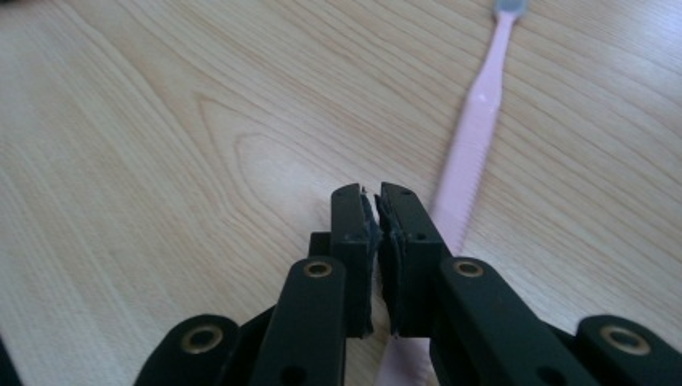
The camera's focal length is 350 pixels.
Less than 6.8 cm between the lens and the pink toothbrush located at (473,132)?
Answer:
nope
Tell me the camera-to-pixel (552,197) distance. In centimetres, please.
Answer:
Its depth is about 11.8 cm.
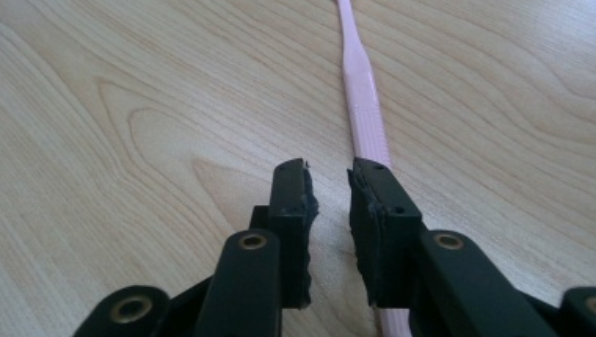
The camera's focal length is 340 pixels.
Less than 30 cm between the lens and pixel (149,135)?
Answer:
yep
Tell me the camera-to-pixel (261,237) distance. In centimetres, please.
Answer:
Its depth is about 7.3 cm.
